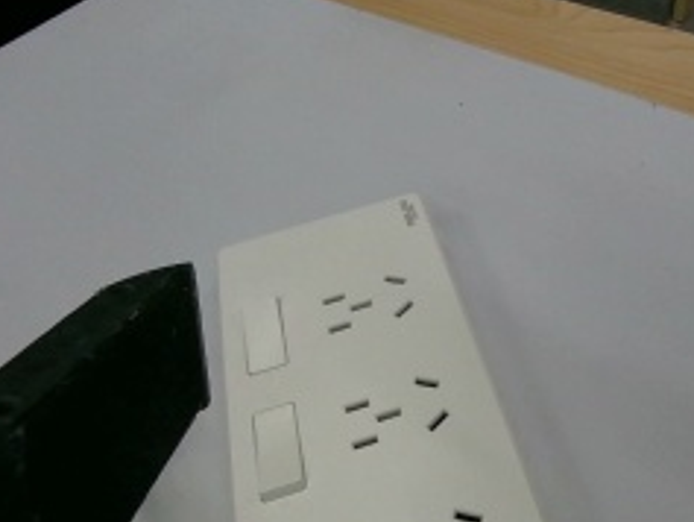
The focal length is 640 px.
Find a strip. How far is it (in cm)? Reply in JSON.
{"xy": [370, 420], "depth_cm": 19.7}
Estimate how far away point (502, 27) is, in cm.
41.0
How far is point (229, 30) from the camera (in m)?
0.408
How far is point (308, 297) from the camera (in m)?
0.231
